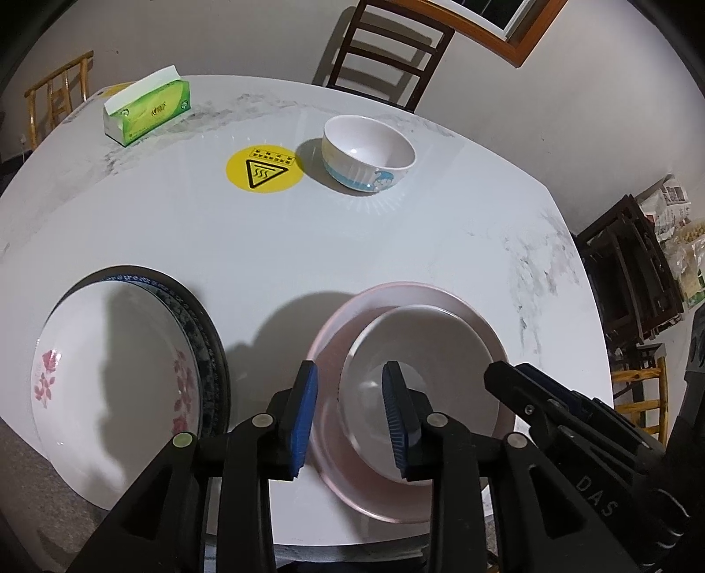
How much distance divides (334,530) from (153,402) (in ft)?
0.563

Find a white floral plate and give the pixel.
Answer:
(110, 366)

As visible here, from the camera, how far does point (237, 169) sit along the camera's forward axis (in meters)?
0.278

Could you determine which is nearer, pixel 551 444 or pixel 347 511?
pixel 551 444

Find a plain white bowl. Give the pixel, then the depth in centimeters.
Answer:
(441, 335), 17.4 centimeters

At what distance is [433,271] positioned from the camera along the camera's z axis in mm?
296

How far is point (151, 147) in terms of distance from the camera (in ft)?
0.844

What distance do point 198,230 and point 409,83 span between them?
3.590 ft

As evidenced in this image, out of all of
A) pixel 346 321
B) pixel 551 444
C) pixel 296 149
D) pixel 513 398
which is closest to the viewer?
pixel 551 444

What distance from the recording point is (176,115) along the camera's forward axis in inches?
11.50

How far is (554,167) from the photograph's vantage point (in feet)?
3.656

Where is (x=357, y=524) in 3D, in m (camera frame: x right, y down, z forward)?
(0.005, 0.183, 0.165)

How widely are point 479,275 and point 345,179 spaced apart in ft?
0.664

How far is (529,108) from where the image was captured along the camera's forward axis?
83.2 cm

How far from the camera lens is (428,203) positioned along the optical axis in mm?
349

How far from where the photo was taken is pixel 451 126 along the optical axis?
39.57 inches

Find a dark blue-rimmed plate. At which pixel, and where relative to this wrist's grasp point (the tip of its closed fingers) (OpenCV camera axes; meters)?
(207, 326), offset (-0.103, -0.015, 0.045)

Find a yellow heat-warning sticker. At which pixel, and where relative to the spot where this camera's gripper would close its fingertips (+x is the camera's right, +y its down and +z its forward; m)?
(265, 169), offset (-0.105, -0.193, 0.160)

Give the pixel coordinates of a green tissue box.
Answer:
(148,108)

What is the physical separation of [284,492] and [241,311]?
151mm

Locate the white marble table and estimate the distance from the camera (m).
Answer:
[309, 247], 0.260 m

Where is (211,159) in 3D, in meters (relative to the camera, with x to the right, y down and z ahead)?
(-0.175, -0.175, 0.275)

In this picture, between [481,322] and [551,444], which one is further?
[481,322]
